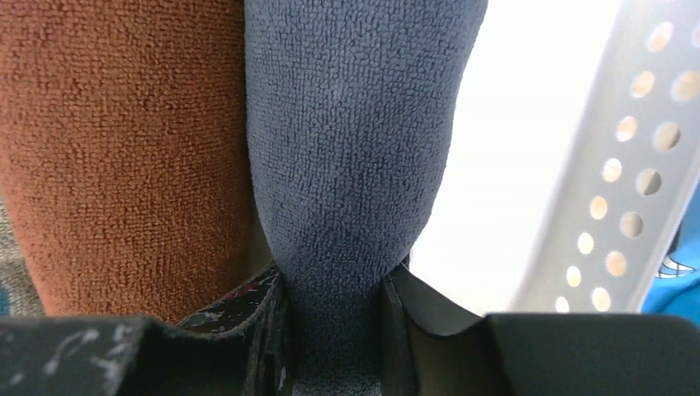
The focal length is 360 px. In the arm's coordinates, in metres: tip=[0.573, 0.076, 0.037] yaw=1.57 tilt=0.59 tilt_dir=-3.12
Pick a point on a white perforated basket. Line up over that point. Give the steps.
White perforated basket: pixel (628, 181)
Going straight down, the gripper lands at: (340, 249)
Offset right in the image ≈ 0.106 m
Offset up in the image ≈ 0.032 m
Image right, in the arm's axes = (cos(yaw), sin(yaw)) = (cos(1.57), sin(1.57)) = (0.001, 1.000)
Image up, in the arm's axes = (-sin(yaw), cos(yaw)) = (-1.000, 0.001)
Move = offset right * image right + offset up * image up = 0.106 * (0.001, 1.000) + 0.032 * (-1.000, 0.001) = (-0.032, 0.106) m
New position = tip + move = (0.573, 0.076) + (-0.032, 0.106) = (0.541, 0.182) m
Length of the move = sqrt((-0.032)^2 + 0.106^2) = 0.111 m
Lined up before moving (within 0.02 m)? 0.111 >= 0.02, so no
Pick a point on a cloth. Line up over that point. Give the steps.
Cloth: pixel (356, 62)
Going straight down, the gripper lands at: (340, 249)
Offset right in the image ≈ 0.005 m
Offset up in the image ≈ 0.068 m
Image right, in the arm's axes = (cos(yaw), sin(yaw)) = (cos(1.57), sin(1.57)) = (0.001, 1.000)
Image up, in the arm's axes = (-sin(yaw), cos(yaw)) = (-1.000, 0.001)
Move = offset right * image right + offset up * image up = 0.005 * (0.001, 1.000) + 0.068 * (-1.000, 0.001) = (-0.068, 0.005) m
New position = tip + move = (0.573, 0.076) + (-0.068, 0.005) = (0.505, 0.081) m
Length of the move = sqrt((-0.068)^2 + 0.005^2) = 0.068 m
Lined up before moving (within 0.02 m)? 0.068 >= 0.02, so no
